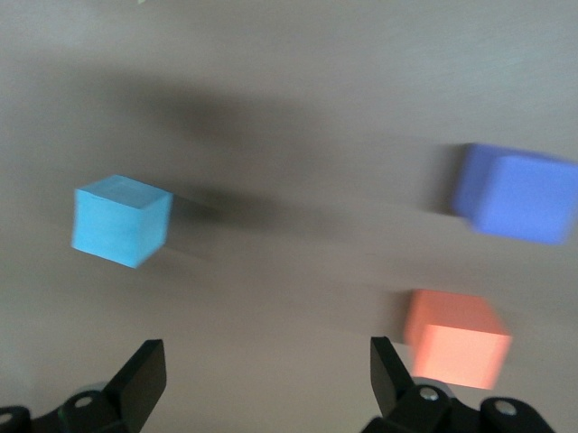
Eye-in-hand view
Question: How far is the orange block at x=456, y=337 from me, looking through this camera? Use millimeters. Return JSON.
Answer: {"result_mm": 300}

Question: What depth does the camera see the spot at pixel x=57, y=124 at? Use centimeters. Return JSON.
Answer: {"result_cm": 33.8}

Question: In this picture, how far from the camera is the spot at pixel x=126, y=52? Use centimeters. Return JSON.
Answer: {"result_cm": 30.9}

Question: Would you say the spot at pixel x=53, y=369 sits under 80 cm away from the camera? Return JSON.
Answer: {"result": true}

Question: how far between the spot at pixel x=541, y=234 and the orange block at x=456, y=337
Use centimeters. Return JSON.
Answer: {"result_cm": 11.0}

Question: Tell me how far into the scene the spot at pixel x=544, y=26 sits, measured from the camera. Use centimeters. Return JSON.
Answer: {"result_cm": 26.3}

